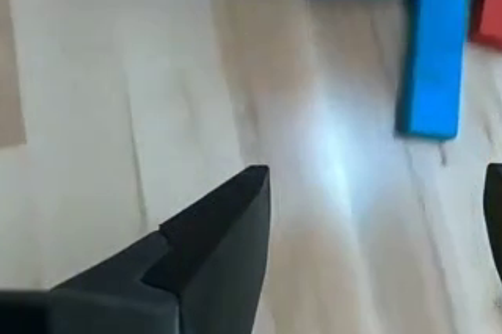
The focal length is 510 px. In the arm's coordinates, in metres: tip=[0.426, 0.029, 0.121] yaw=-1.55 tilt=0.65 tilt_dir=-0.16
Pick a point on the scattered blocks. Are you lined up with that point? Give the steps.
Scattered blocks: pixel (436, 54)
Where the gripper would land if it went straight down: (314, 219)
Gap right in the image ~ 0.056 m
Gap up in the image ~ 0.075 m
Image right, in the arm's axes = (cos(yaw), sin(yaw)) = (cos(-1.55), sin(-1.55)) = (0.021, -1.000)
Image up, in the arm's axes = (-sin(yaw), cos(yaw)) = (1.000, 0.021)
Move = gap right * image right + gap up * image up = 0.056 * (0.021, -1.000) + 0.075 * (1.000, 0.021) = (0.076, -0.054) m
Goal = tip + move = (0.426, 0.029) + (0.076, -0.054) = (0.502, -0.025) m
Length of the move = sqrt(0.076**2 + (-0.054)**2) = 0.093 m
Lined up (within 0.02 m)? 0.093 >= 0.02, so no
